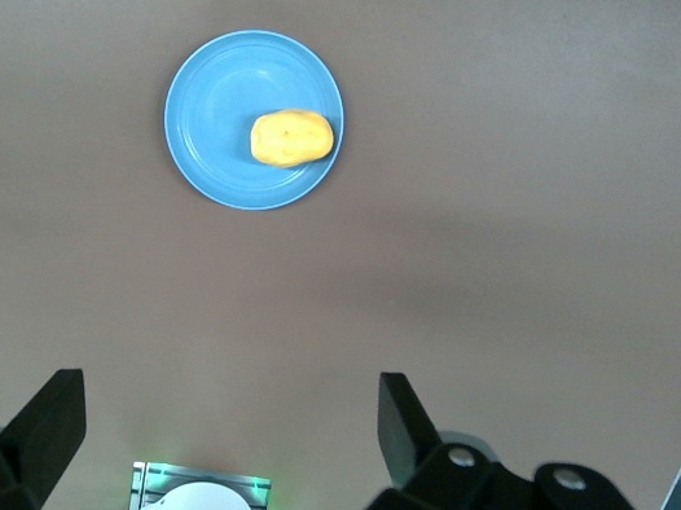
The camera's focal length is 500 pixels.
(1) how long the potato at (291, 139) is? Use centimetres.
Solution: 9.1 cm.
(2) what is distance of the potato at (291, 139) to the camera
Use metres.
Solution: 0.537 m.
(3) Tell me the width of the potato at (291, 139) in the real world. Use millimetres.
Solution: 60 mm.
